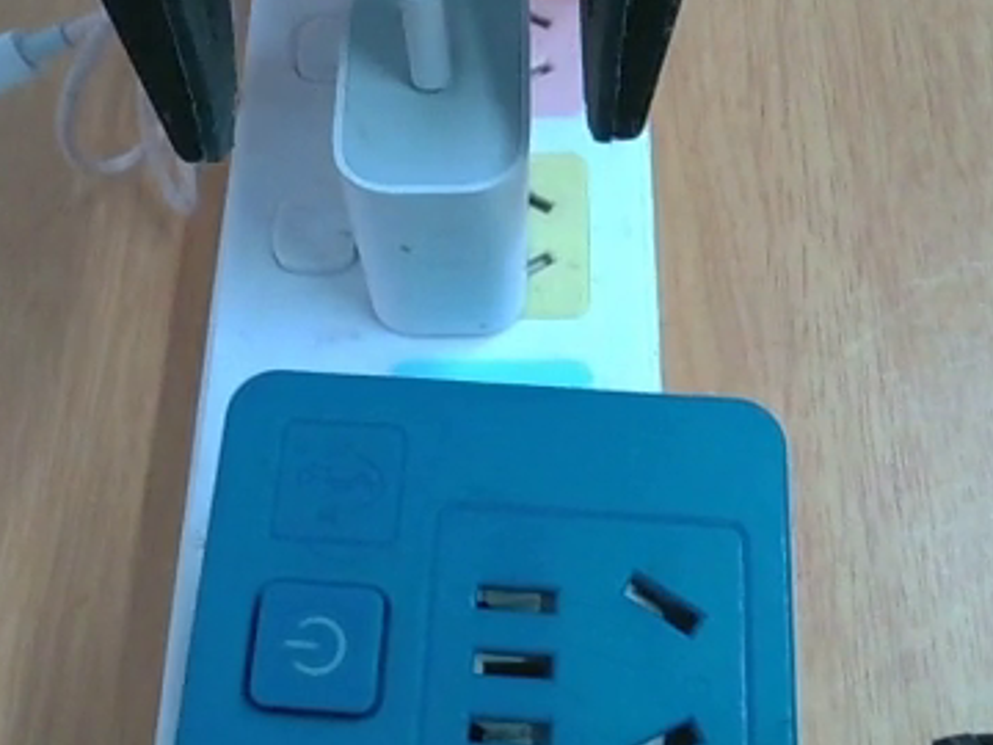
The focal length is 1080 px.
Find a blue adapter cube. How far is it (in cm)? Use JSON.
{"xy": [489, 729], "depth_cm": 10.4}
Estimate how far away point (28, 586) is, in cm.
20.3
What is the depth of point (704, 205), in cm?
22.5
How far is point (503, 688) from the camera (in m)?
0.103
